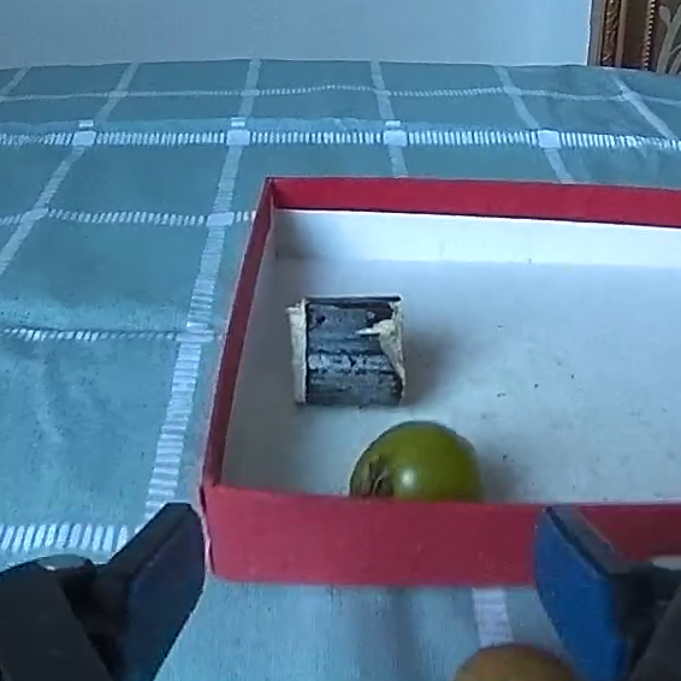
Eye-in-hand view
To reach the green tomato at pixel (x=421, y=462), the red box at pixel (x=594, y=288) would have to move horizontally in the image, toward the left.
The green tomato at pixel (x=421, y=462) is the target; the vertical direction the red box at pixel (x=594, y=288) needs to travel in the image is down.
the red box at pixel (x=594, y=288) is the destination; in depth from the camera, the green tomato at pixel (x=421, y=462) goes farther
